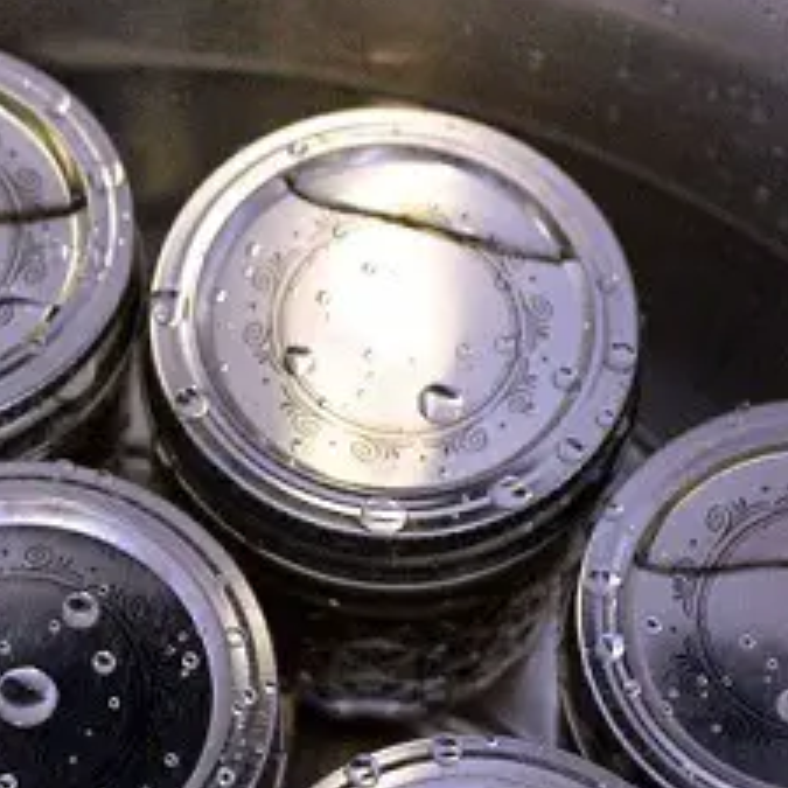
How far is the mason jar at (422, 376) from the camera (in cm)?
36.5
